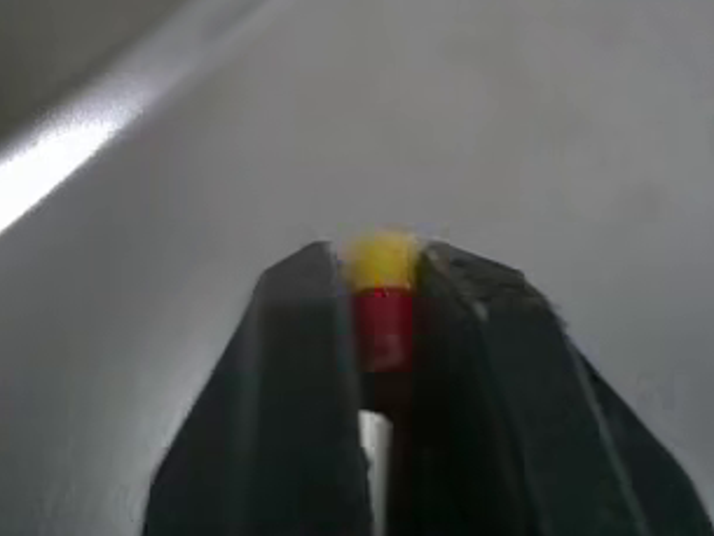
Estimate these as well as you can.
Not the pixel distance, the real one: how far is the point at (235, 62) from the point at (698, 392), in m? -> about 0.07 meters
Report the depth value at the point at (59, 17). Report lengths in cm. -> about 10 centimeters
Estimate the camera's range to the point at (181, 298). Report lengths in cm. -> about 10 centimeters
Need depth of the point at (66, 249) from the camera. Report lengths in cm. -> about 10 centimeters
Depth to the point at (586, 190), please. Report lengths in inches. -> about 5 inches
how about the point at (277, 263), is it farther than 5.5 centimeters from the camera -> yes
